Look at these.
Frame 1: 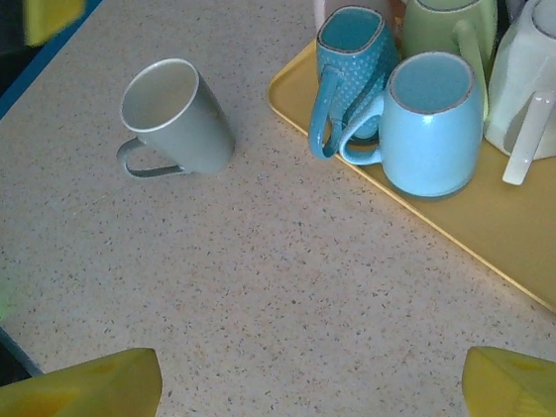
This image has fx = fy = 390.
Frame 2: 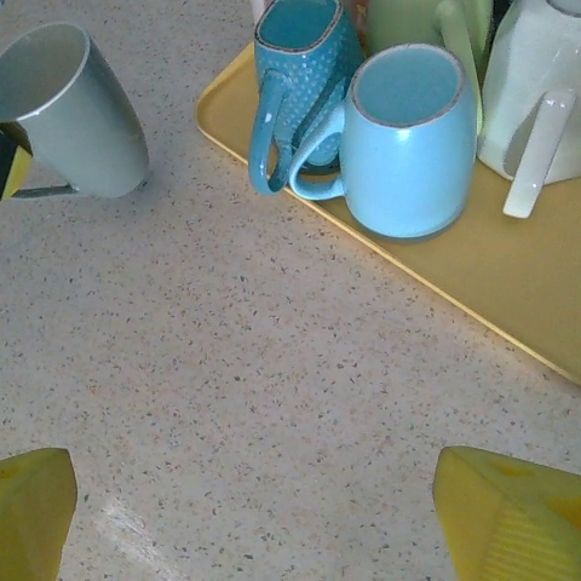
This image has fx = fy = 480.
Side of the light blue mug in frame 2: right.
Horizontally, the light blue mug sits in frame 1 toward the right.
